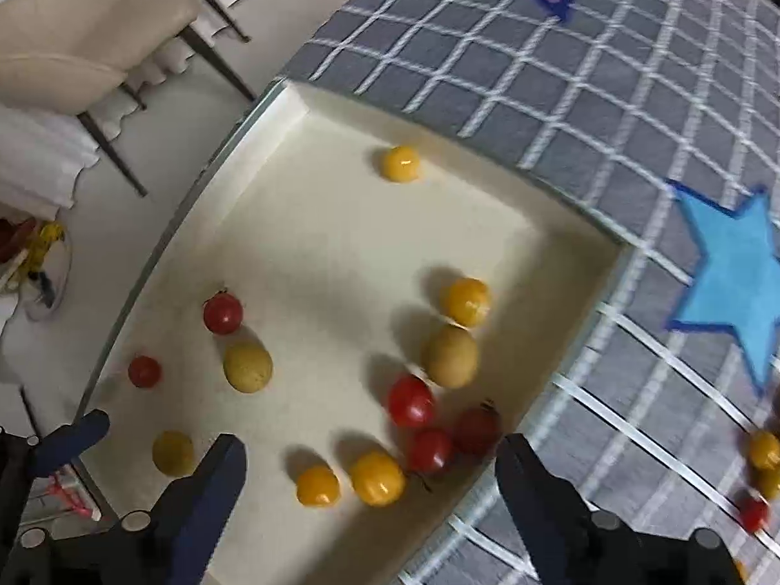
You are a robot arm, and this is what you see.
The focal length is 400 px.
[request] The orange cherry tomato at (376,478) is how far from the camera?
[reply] 6.5 inches.
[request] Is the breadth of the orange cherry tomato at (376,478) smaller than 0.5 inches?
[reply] No.
